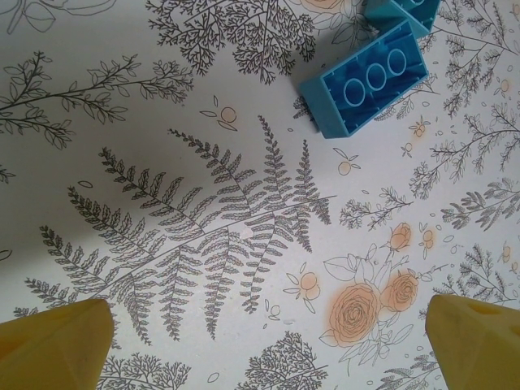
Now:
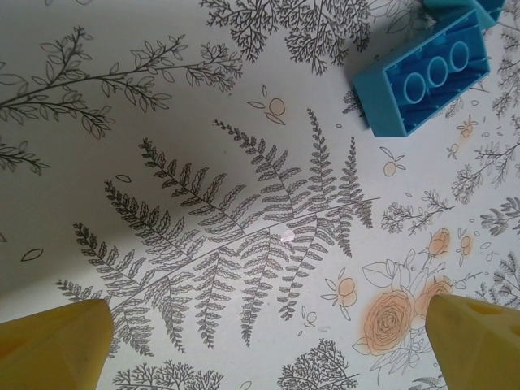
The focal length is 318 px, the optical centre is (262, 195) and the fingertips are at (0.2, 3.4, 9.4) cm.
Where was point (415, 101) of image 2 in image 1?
[356, 104]
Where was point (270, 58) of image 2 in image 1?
[220, 71]
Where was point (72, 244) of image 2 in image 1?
[39, 245]
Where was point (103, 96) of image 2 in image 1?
[63, 111]
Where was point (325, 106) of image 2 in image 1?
[275, 112]
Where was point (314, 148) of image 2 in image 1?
[267, 151]
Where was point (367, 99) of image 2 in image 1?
[314, 104]
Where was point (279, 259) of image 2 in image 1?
[239, 255]
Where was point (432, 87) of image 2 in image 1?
[373, 91]
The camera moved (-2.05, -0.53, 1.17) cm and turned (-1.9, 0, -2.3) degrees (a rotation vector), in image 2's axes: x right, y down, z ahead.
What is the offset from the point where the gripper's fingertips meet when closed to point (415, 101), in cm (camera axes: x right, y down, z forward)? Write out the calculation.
Same point in image 1: (356, 104)
Lens distortion: small
With the camera's turn undone = (356, 104) rotated by (1.9, 0, 2.3) degrees = (361, 96)
Parallax in x = 361 − 415 = -54 px
Pixels from centre = 361 − 262 = 99 px
Depth = (focal length × move right − pixels from centre × move ahead) / parallax = (318 × (-2.05) − 99 × 1.17) / (-54) = (-651.9 − 115.83) / (-54) = -767.73 / (-54) = 14.2 cm
Right of the camera = (x − centre x) × depth / focal length = (415 − 262) × 14.2 / 318 = 6.8 cm
Down from the camera = (y − centre y) × depth / focal length = (101 − 195) × 14.2 / 318 = -4.2 cm
From the fingertips = (right, down, depth) − fingertips = (6.8, -4.2, 14.2) − (0.2, 3.4, 9.4) = (6.6, -7.6, 4.8) cm
Between the fingers? no
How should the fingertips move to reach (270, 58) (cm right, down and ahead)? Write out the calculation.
Same point in image 1: (220, 71)
Lens distortion: small
With the camera's turn undone = (220, 71) rotated by (1.9, 0, 2.3) degrees = (225, 57)
Parallax in x = 225 − 270 = -45 px
Pixels from centre = 225 − 262 = -37 px
Depth = (focal length × move right − pixels from centre × move ahead) / parallax = (318 × (-2.05) − (-37) × 1.17) / (-45) = (-651.9 − (-43.29)) / (-45) = -608.61 / (-45) = 13.5 cm
Right of the camera = (x − centre x) × depth / focal length = (270 − 262) × 13.5 / 318 = 0.3 cm
Down from the camera = (y − centre y) × depth / focal length = (58 − 195) × 13.5 / 318 = -5.8 cm
From the fingertips = (right, down, depth) − fingertips = (0.3, -5.8, 13.5) − (0.2, 3.4, 9.4) = (0.1, -9.2, 4.1) cm
Between the fingers? no
